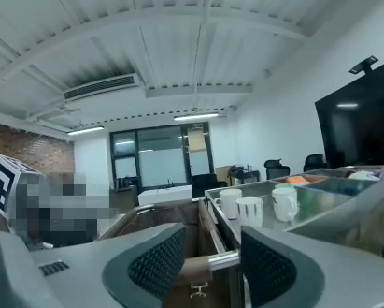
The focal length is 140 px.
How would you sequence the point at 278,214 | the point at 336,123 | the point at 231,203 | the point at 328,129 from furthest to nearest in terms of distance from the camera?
the point at 328,129 → the point at 336,123 → the point at 231,203 → the point at 278,214

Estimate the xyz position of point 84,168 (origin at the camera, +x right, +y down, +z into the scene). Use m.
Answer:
(-3.727, 0.462, 4.366)

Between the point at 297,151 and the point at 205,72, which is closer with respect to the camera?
the point at 297,151

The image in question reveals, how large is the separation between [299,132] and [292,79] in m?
0.866

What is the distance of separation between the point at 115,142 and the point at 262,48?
4938 mm

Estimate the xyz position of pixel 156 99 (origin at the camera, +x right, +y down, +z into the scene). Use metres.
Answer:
(-0.799, -1.211, 3.015)

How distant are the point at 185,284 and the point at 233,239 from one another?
11.7 centimetres

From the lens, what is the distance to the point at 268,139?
2.655m

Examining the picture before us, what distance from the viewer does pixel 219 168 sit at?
14.232ft

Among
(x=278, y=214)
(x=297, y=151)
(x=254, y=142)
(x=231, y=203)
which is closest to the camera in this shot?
(x=278, y=214)

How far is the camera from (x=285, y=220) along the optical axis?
1.161 feet

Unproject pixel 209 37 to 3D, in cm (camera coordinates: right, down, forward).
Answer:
(20.0, -163.6, 164.2)

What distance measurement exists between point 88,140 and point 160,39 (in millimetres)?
4339

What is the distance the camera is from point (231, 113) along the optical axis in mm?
4404

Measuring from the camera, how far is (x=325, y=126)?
0.978m

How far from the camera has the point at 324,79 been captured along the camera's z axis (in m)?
1.184

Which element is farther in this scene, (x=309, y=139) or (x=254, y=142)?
(x=254, y=142)

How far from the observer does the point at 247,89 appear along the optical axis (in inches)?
118.33

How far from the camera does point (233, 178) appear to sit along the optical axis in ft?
13.320

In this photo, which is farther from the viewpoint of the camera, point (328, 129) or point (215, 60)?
point (215, 60)

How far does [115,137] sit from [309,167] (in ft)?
17.673

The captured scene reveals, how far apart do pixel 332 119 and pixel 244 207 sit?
1318 mm

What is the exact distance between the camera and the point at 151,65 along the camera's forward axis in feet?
7.198
